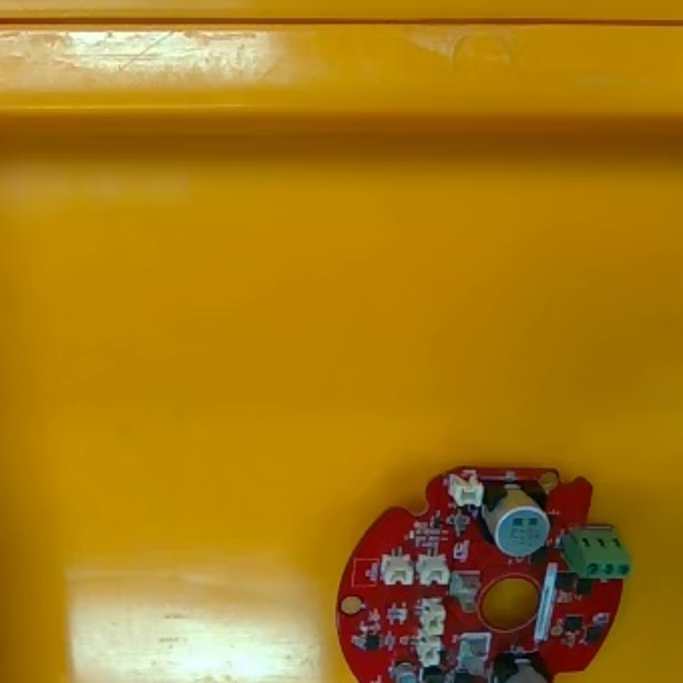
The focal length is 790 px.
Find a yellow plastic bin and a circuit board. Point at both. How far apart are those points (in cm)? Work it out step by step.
Yellow plastic bin: at (238, 179), depth: about 21.0 cm
Circuit board: at (422, 607), depth: about 23.7 cm
Gap in the image plane: about 13.1 cm
Depth gap = 23.7 - 21.0 = 2.7 cm
Distance = sqrt(gap in the image plane^2 + depth gap^2) = sqrt(13.1^2 + 2.7^2) = 13.4 cm
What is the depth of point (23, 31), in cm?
14.2
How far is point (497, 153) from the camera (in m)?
0.209
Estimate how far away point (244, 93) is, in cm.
14.6
